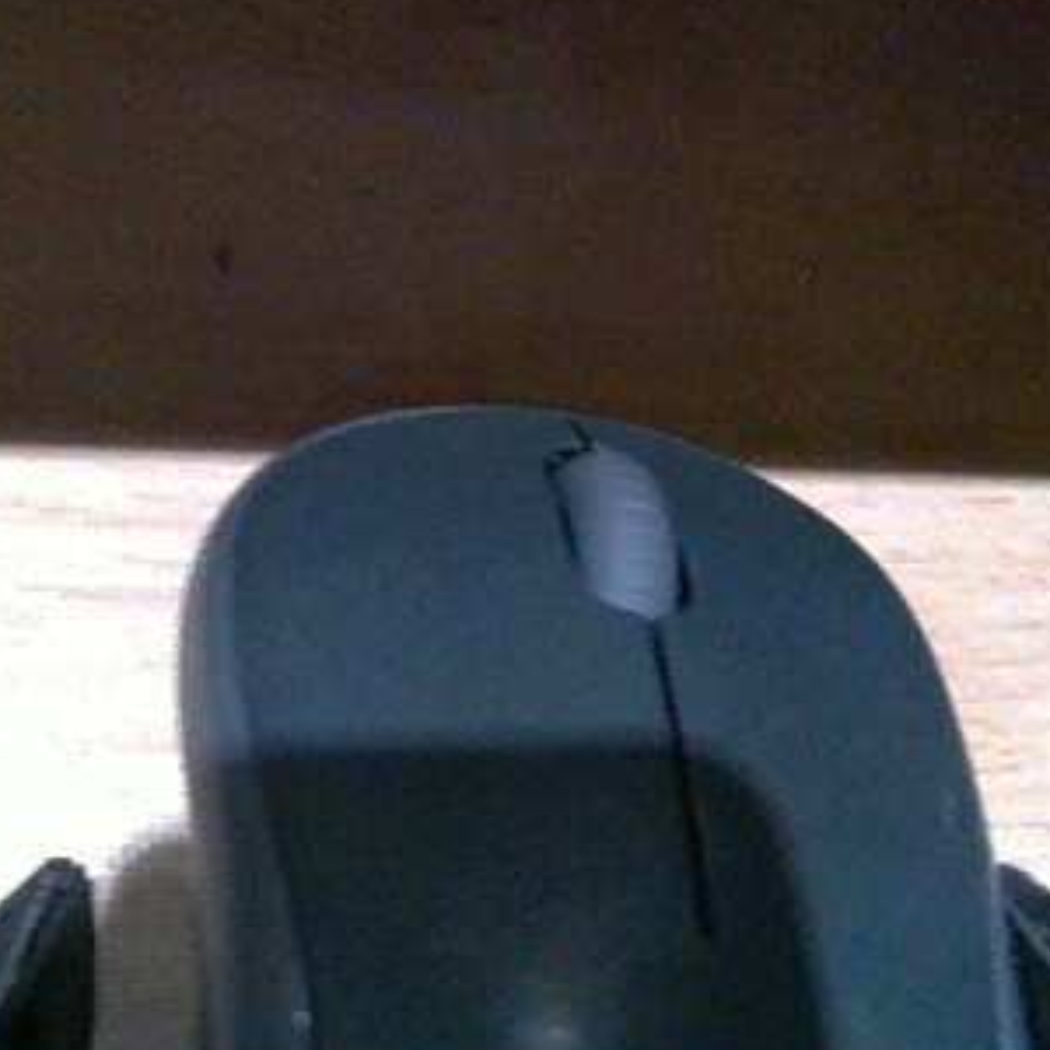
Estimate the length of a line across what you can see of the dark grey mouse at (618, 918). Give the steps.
True size ≈ 5.1 cm
Edge pixels: (208, 918), (1006, 918)
Apparent size = 1006 - 208 = 798 px
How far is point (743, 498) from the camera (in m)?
0.104
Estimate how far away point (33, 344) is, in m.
0.124
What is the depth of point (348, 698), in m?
0.086
